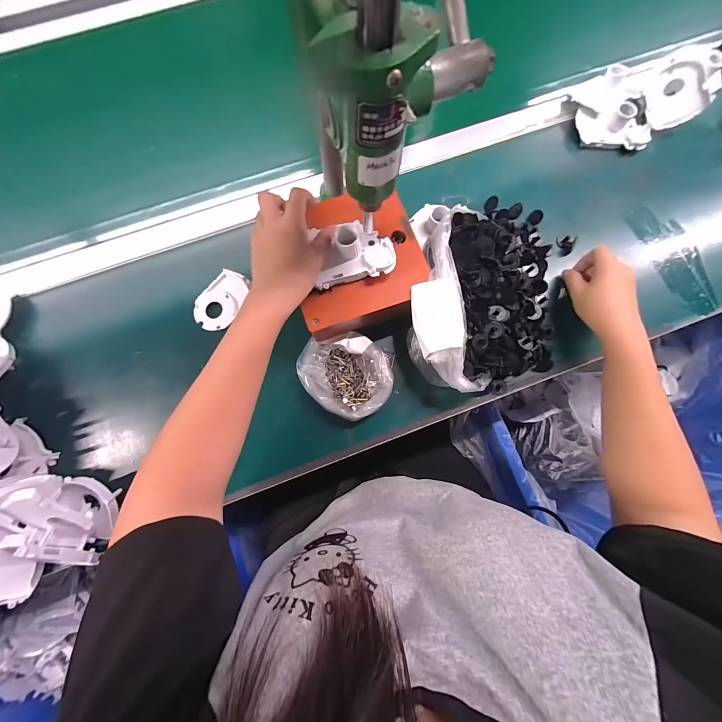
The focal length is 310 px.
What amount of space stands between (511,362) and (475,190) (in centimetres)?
26.0

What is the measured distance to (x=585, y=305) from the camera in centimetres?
36.5

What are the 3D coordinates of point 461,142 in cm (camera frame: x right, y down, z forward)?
(15.0, -32.6, 45.8)

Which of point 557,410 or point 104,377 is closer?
point 104,377

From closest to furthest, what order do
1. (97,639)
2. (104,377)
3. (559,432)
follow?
(97,639) → (104,377) → (559,432)

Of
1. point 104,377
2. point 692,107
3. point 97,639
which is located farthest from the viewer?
point 692,107

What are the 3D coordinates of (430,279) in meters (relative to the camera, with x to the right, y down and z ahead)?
(0.078, -0.092, 0.345)

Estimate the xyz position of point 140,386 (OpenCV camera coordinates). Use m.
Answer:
(-0.284, 0.033, 0.396)

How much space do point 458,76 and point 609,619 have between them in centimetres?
36.4

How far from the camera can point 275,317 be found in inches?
11.57

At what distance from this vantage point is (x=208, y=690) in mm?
168

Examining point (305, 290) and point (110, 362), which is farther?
point (110, 362)

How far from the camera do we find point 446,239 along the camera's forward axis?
0.352 m

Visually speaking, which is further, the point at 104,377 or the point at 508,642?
the point at 104,377

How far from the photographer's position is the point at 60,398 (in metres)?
0.388

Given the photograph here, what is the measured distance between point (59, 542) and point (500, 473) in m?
0.617

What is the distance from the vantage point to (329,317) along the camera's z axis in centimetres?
33.8

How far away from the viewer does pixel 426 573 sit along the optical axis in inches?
10.00

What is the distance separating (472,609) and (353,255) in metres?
0.324

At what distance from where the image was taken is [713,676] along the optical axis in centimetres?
15.0

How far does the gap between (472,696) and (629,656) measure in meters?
0.088

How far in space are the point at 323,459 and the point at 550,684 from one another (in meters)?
0.262

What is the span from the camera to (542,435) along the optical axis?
0.624 metres
